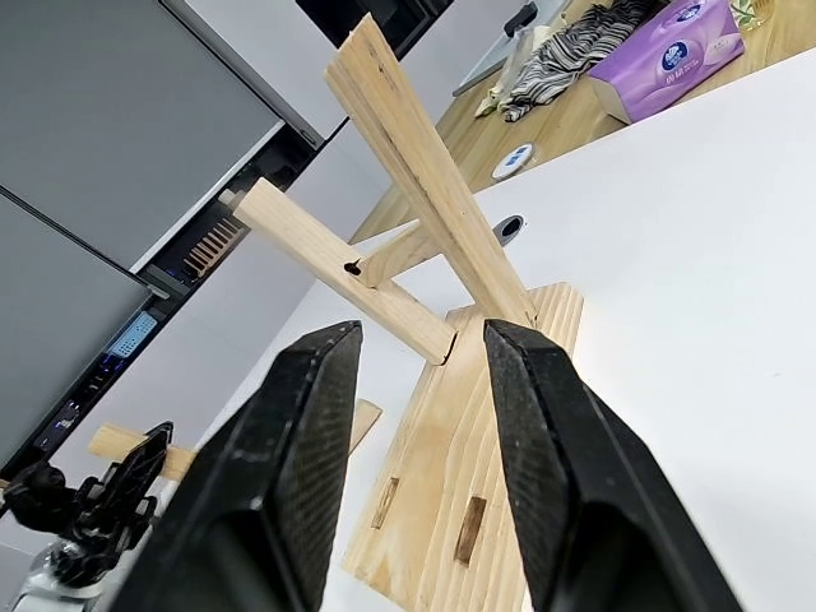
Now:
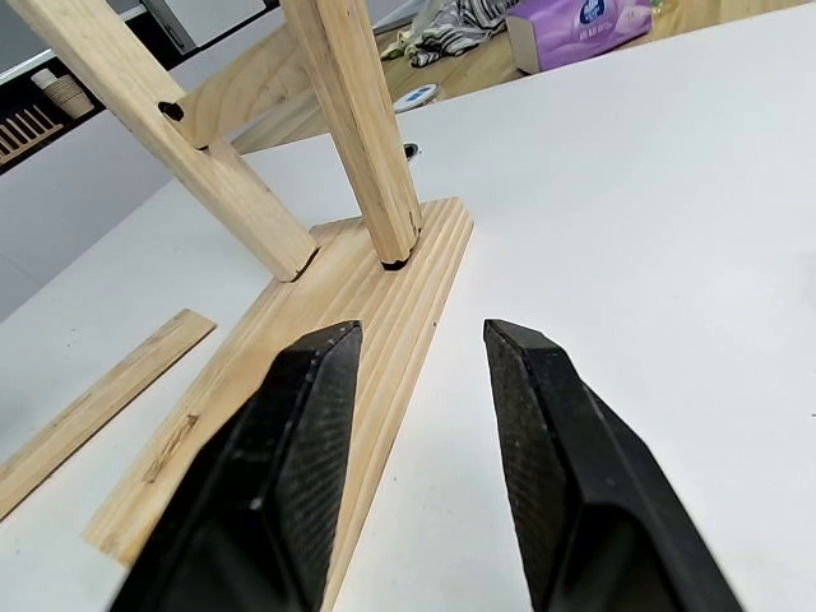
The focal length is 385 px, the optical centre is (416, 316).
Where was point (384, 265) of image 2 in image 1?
hidden
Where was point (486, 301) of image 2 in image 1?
[601, 376]
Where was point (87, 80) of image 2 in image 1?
[302, 264]
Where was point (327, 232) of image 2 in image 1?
[460, 318]
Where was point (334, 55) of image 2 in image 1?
[456, 239]
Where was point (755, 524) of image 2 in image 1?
out of view
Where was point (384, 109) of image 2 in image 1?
[494, 250]
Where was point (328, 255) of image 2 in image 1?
[465, 339]
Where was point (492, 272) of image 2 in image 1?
[604, 348]
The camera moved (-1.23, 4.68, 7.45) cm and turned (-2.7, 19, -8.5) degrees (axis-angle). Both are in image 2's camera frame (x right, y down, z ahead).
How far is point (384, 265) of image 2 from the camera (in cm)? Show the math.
Same point in image 1: hidden, so can't triangulate
Estimated depth ≈ 23.6 cm
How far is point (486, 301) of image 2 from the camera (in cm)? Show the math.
Same point in image 1: (601, 376)
Lens distortion: small
Corrected for the turn = (601, 376) rotated by (2.7, -19, 8.5) degrees = (452, 368)
Parallax in y = 368 − 301 = 67 px
Pixels from centre = 368 − 316 = 52 px
Depth = (focal length × move down − pixels from centre × move ahead) / parallax = (385 × 4.68 − 52 × 7.45) / 67 = (1801.8 − 387.4) / 67 = 1414.4 / 67 = 21.1 cm
